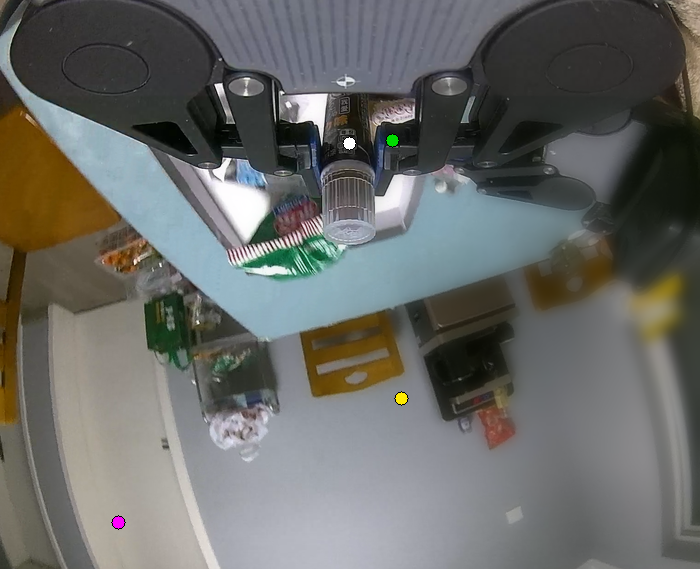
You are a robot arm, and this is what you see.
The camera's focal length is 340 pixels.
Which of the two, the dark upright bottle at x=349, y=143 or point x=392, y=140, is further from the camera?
The dark upright bottle at x=349, y=143.

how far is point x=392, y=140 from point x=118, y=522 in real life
Approximately 244 centimeters.

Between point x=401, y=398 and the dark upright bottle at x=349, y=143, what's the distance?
Approximately 168 centimeters.

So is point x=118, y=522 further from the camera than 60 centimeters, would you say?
Yes.

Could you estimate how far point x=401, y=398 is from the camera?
Approximately 164 centimeters.

